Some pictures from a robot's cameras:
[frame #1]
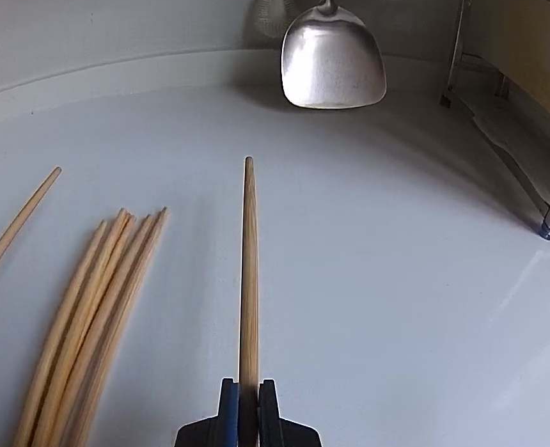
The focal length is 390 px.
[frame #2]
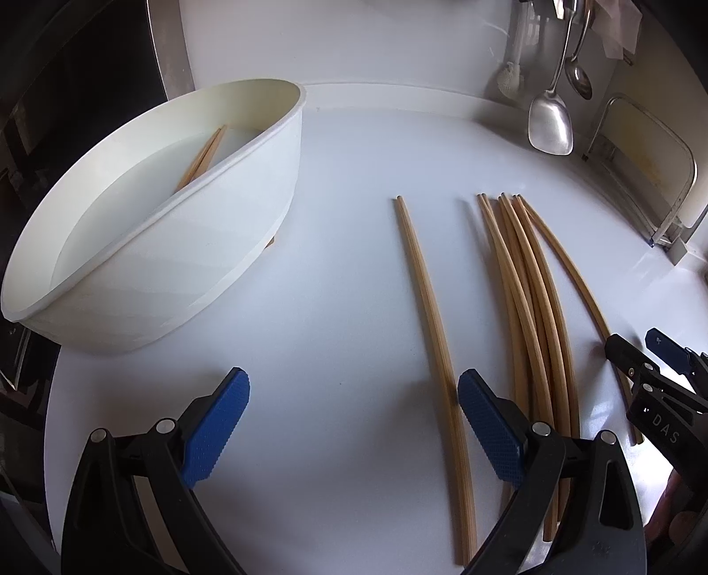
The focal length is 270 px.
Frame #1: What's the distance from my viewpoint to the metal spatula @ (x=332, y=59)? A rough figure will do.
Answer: 32 cm
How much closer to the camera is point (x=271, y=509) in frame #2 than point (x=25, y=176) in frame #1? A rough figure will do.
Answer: 20 cm
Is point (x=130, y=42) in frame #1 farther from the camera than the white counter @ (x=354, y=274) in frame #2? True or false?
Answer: True
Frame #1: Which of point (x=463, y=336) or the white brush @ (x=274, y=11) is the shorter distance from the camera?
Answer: Point (x=463, y=336)
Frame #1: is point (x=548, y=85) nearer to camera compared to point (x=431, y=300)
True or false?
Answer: False
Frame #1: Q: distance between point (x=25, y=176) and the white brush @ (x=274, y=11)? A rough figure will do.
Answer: 27 cm
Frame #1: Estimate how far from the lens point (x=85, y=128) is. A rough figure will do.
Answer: 34 cm
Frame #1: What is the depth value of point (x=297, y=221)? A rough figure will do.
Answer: 24 cm
